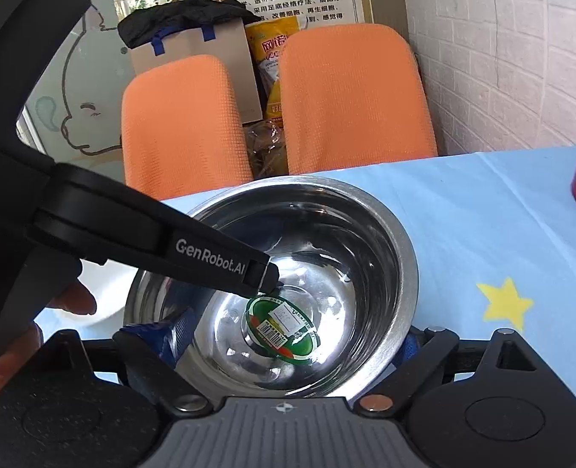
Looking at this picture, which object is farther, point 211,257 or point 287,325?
point 287,325

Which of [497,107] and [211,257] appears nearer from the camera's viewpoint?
[211,257]

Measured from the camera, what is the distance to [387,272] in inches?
5.37

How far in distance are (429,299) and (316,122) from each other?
0.612 meters

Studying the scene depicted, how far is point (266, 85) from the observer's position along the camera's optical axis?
1.007 m

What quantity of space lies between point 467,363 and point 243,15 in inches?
41.55

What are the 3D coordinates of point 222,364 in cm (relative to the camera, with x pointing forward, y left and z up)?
(14.6, 3.3, -6.5)

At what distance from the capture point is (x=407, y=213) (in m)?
0.290

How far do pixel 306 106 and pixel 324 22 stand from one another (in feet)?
1.780

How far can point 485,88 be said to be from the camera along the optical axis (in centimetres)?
58.6

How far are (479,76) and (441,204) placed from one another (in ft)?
1.837

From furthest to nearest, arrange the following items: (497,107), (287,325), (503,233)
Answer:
(497,107)
(503,233)
(287,325)

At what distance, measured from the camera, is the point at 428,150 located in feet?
2.414

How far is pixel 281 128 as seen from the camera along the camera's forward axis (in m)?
1.037

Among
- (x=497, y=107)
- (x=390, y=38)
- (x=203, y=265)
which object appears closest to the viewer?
(x=203, y=265)

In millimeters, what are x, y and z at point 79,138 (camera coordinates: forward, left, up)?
(1279, 1034, 474)

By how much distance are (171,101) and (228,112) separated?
0.165 m

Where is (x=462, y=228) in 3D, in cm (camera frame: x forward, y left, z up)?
(26.0, -16.0, 0.5)

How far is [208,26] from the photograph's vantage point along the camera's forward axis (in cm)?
84.1

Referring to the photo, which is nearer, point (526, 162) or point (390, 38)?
point (526, 162)

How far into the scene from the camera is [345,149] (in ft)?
2.488

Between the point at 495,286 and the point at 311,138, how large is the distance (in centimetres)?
61.6

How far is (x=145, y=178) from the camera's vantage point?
803 mm
